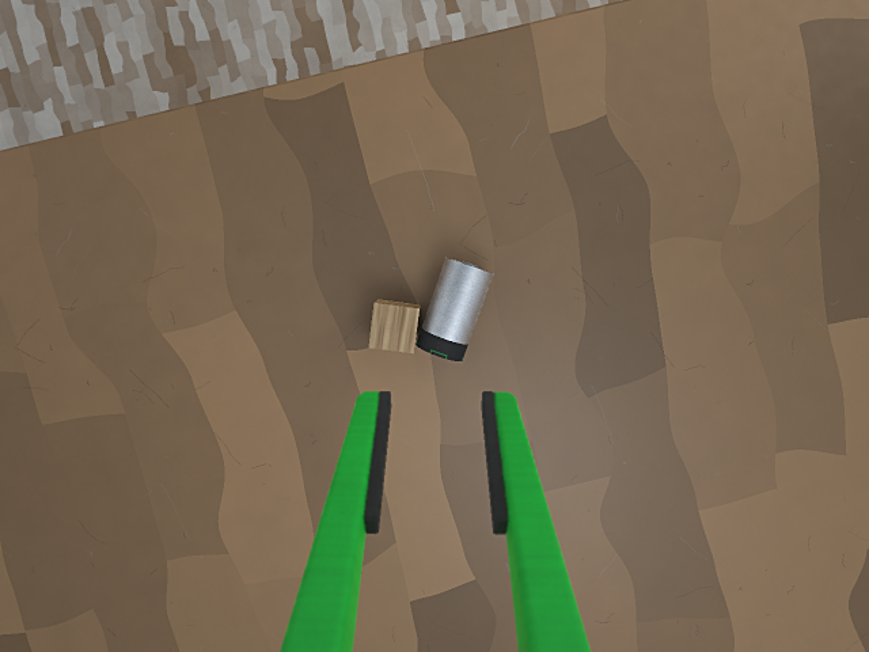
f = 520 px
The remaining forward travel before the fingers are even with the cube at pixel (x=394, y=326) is 184 millimeters.
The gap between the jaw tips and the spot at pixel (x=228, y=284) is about 283 millimeters.
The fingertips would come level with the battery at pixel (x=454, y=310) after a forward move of 186 millimeters.
